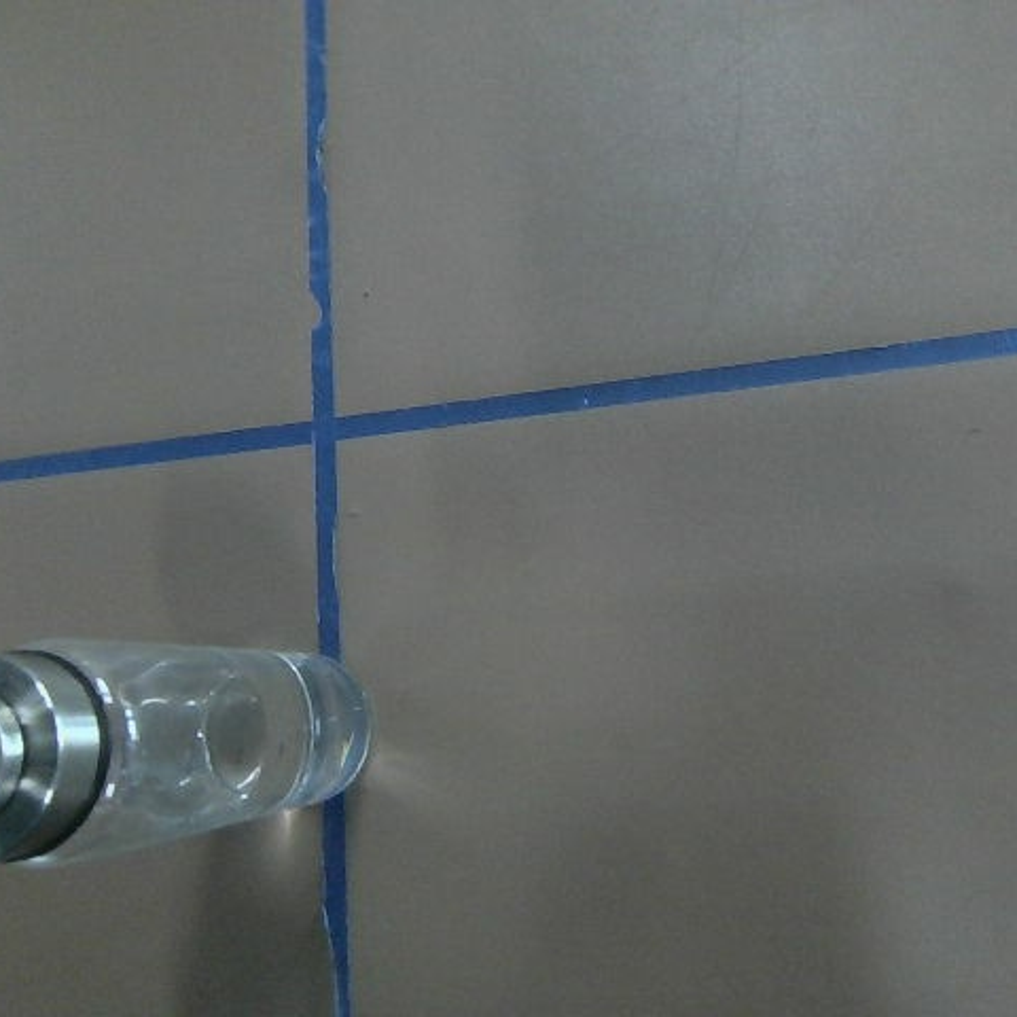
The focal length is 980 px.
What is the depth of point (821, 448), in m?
0.383
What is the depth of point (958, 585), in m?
0.367
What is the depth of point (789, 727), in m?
0.369
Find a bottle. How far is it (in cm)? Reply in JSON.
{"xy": [81, 751], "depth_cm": 24.7}
